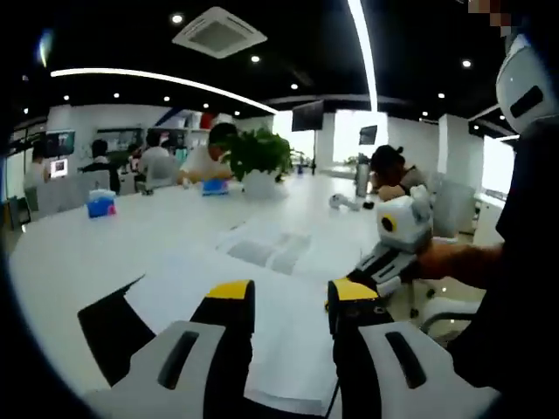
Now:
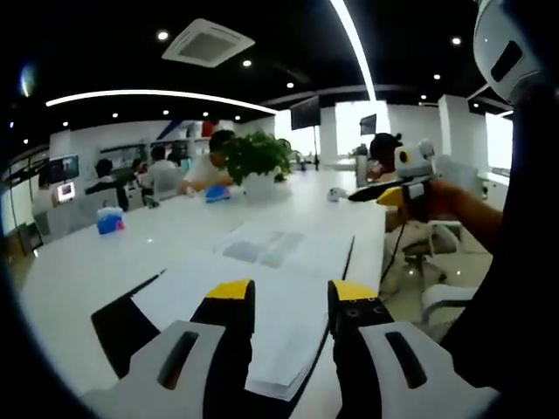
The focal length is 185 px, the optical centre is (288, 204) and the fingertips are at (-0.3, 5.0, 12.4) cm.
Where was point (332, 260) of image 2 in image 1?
[333, 266]
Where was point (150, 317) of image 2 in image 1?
[143, 318]
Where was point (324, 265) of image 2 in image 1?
[324, 271]
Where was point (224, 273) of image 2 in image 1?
[221, 272]
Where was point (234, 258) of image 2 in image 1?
[233, 257]
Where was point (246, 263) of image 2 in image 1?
[244, 262]
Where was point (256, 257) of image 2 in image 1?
[258, 259]
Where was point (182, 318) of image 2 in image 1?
[181, 318]
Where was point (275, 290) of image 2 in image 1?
[274, 292]
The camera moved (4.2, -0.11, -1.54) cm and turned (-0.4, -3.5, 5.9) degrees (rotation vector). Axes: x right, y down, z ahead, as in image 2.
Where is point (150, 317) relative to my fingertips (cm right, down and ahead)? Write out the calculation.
Match in image 1: (143, 318)
Lens distortion: too large to triangulate
Depth: about 17.3 cm
Right of the camera: about -19.9 cm
Down from the camera: about 16.3 cm
Offset = (right, down, depth) - fingertips = (-19.9, 16.3, 17.3) - (-0.3, 5.0, 12.4) = (-19.6, 11.3, 4.9) cm
Between the fingers? no
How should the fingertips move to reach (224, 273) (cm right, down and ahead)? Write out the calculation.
Match in image 1: (221, 272)
Lens distortion: too large to triangulate
Depth: about 29.7 cm
Right of the camera: about -11.3 cm
Down from the camera: about 12.2 cm
Offset = (right, down, depth) - fingertips = (-11.3, 12.2, 29.7) - (-0.3, 5.0, 12.4) = (-11.0, 7.2, 17.3) cm
Between the fingers? no
